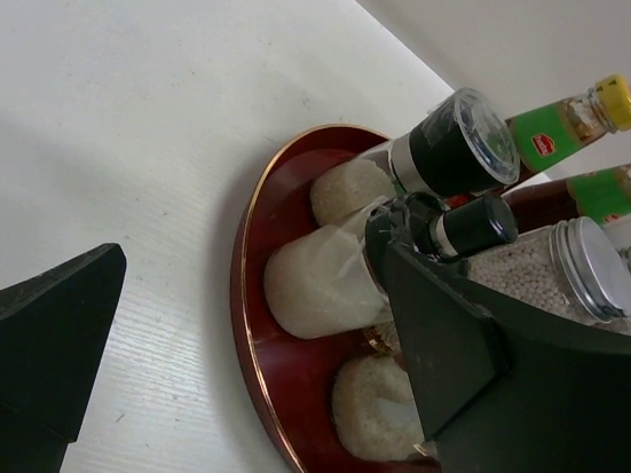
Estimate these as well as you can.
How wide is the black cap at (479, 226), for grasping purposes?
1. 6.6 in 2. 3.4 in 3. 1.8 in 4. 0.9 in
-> 4.
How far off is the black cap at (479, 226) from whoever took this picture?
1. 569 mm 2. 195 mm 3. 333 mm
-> 2.
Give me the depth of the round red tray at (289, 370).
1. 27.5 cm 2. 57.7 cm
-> 1.
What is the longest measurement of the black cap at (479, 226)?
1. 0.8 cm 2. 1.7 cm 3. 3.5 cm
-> 3.
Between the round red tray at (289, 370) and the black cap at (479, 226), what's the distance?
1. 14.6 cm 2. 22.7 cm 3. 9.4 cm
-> 1.
